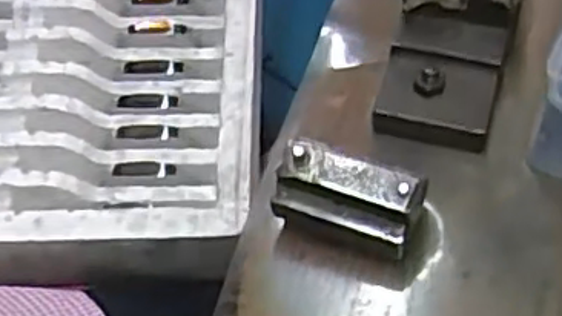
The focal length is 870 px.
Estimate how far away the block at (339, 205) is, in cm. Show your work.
Edges: (277, 168), (418, 220)
Actual span ~ 7.5 cm
Span in the image = sqrt((418 - 277)**2 + (220 - 168)**2) = 150 px
Distance from the camera = focal length * actual span / span in the image = 870 * 7.5 / 150 = 43.5 cm
